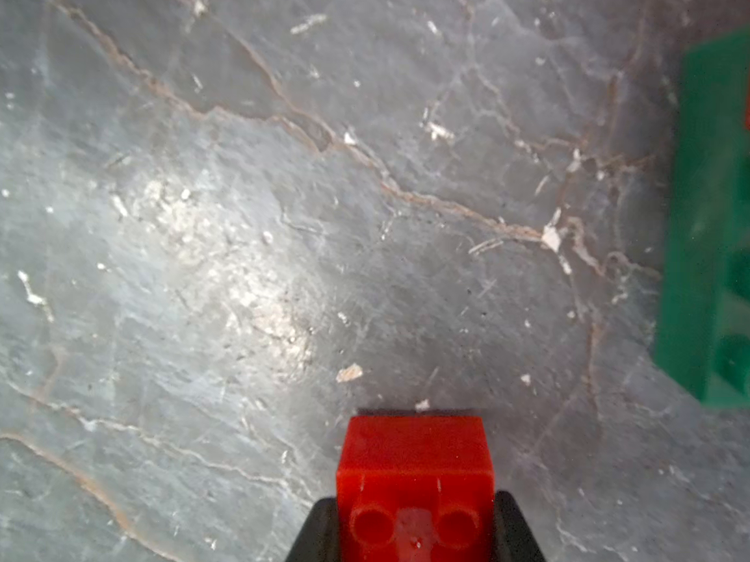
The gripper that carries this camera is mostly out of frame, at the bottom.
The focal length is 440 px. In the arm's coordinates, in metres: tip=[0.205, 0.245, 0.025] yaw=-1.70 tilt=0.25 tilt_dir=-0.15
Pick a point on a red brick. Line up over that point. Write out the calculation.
Red brick: pixel (414, 455)
Where the gripper would land: (413, 536)
Gap right in the image: about 0.001 m
Gap up in the image: about 0.019 m
Image right, in the arm's axes = (cos(yaw), sin(yaw)) = (cos(-1.70), sin(-1.70)) = (-0.129, -0.992)
Image up, in the arm's axes = (-sin(yaw), cos(yaw)) = (0.992, -0.129)
Move = gap right * image right + gap up * image up = 0.001 * (-0.129, -0.992) + 0.019 * (0.992, -0.129) = (0.019, -0.003) m
Goal = tip + move = (0.205, 0.245) + (0.019, -0.003) = (0.224, 0.242) m
Distance to move = sqrt(0.019^2 + (-0.003)^2) = 0.019 m
Lined up before moving (within 0.02 m)? 0.019 < 0.02, so yes
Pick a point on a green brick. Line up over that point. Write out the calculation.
Green brick: pixel (742, 286)
Where the gripper would land: (413, 536)
Gap right in the image: about 0.059 m
Gap up in the image: about 0.054 m
Image right, in the arm's axes = (cos(yaw), sin(yaw)) = (cos(-1.70), sin(-1.70)) = (-0.129, -0.992)
Image up, in the arm's axes = (-sin(yaw), cos(yaw)) = (0.992, -0.129)
Move = gap right * image right + gap up * image up = 0.059 * (-0.129, -0.992) + 0.054 * (0.992, -0.129) = (0.046, -0.065) m
Goal = tip + move = (0.205, 0.245) + (0.046, -0.065) = (0.251, 0.180) m
Distance to move = sqrt(0.046^2 + (-0.065)^2) = 0.080 m
Lined up before moving (within 0.02 m)? 0.080 >= 0.02, so no
